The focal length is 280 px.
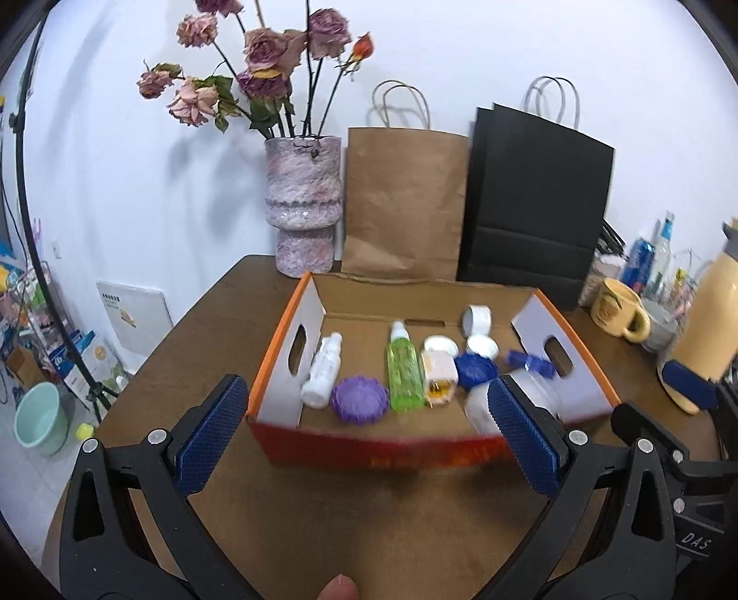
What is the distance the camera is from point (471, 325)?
1.137ft

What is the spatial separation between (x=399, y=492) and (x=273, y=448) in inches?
4.23

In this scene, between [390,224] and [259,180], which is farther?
[259,180]

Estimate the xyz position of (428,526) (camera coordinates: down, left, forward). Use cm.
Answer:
(18.1, -4.7, 16.0)

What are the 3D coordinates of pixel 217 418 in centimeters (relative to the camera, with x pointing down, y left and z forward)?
(4.1, 4.9, 7.7)

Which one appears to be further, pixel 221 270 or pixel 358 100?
pixel 221 270

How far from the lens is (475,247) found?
1.394 feet

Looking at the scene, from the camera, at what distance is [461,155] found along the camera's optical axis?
1.339 feet

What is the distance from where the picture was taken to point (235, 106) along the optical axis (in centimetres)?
31.8

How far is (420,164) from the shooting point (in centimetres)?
42.0

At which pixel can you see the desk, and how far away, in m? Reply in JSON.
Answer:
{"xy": [369, 522], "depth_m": 0.165}

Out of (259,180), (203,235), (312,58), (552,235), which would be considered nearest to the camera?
(312,58)

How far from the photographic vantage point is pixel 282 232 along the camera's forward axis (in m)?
0.46

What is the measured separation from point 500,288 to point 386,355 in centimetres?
18.0

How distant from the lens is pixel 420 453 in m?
0.18

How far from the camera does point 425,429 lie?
0.800 feet

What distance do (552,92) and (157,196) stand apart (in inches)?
35.73

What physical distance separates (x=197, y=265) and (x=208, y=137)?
31.7 cm
